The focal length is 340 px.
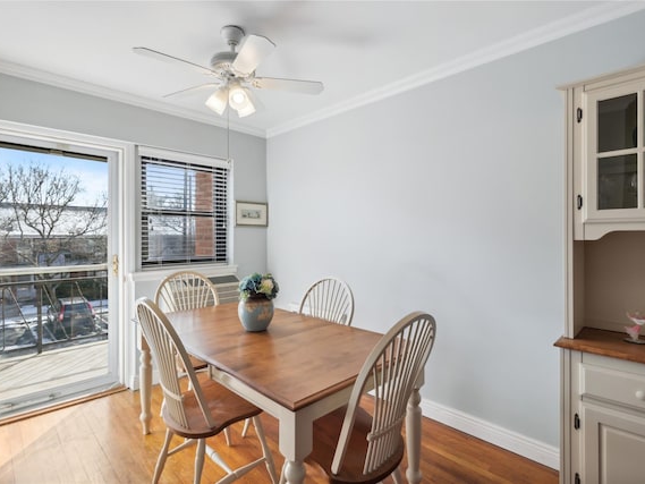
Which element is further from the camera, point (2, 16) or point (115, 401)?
point (115, 401)

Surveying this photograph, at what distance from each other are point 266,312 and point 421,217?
1342 mm

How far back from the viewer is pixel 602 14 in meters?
1.78

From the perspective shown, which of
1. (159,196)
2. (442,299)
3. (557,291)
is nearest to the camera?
(557,291)

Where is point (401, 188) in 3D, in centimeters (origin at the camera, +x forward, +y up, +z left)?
(262, 41, -60)

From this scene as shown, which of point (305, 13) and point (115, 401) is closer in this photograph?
point (305, 13)

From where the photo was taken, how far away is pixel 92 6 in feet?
5.47

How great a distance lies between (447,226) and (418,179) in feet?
1.33

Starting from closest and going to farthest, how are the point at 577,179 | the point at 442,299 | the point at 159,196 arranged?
the point at 577,179 → the point at 442,299 → the point at 159,196

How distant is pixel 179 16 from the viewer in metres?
1.76

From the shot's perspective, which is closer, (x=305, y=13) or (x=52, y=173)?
(x=305, y=13)

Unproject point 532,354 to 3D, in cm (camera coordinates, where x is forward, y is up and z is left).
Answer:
(203, -66, -122)

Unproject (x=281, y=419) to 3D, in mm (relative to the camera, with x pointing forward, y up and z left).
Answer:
(1163, -613, 142)

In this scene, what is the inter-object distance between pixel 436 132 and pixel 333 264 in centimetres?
140

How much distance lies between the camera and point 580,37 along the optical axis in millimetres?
1870

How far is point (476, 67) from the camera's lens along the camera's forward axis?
2229mm

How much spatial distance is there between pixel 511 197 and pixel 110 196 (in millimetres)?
3056

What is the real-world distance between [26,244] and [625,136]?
12.1 feet

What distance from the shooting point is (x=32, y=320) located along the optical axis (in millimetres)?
2512

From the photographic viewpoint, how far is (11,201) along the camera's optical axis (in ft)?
7.82

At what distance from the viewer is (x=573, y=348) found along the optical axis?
1.54 metres

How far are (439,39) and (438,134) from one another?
0.60 meters

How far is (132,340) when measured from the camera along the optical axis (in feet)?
9.27
